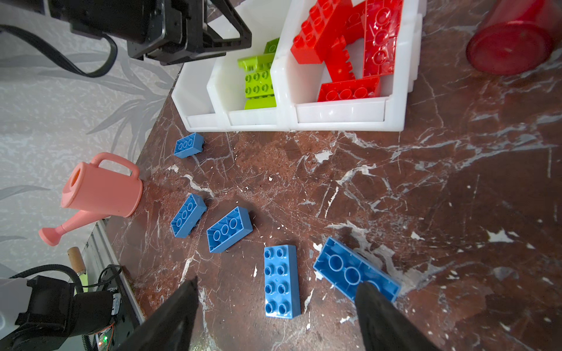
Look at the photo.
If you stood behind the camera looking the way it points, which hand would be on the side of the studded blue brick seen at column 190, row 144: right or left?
Left.
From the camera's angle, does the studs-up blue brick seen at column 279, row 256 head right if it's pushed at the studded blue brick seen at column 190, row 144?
No.
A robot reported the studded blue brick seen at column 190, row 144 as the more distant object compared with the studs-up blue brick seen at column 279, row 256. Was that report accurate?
Yes.
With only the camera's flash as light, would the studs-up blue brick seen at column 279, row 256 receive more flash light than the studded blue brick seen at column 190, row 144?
Yes.
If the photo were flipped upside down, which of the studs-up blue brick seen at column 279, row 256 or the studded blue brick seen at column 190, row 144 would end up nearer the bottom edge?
The studded blue brick.
